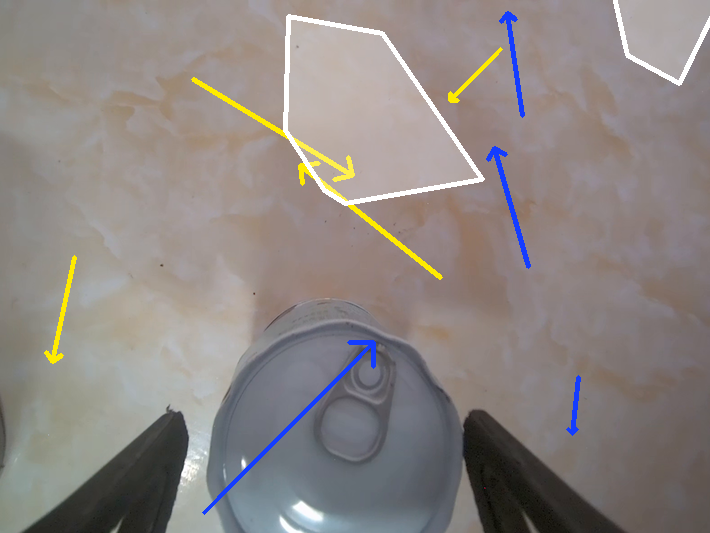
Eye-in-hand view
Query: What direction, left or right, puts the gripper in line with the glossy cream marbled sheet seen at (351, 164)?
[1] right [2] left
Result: [1] right
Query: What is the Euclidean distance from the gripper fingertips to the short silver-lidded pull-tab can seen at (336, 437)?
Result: 0.3 inches
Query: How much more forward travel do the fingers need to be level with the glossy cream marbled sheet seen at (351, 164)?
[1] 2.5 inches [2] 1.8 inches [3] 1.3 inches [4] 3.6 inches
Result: [4] 3.6 inches
